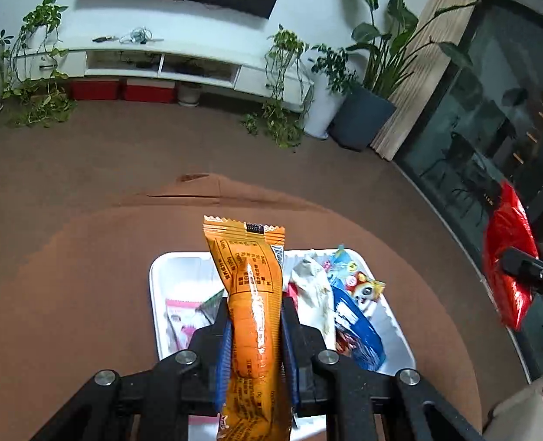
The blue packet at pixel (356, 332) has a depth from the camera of 9 in.
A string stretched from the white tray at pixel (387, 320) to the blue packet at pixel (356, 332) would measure 2 in.
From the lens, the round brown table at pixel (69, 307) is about 6 in away.
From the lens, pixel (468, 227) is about 82 in away.
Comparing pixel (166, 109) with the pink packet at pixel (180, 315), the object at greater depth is pixel (166, 109).
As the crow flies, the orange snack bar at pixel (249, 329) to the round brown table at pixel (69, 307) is 7 in.
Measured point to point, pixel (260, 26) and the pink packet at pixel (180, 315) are 75 in apart.
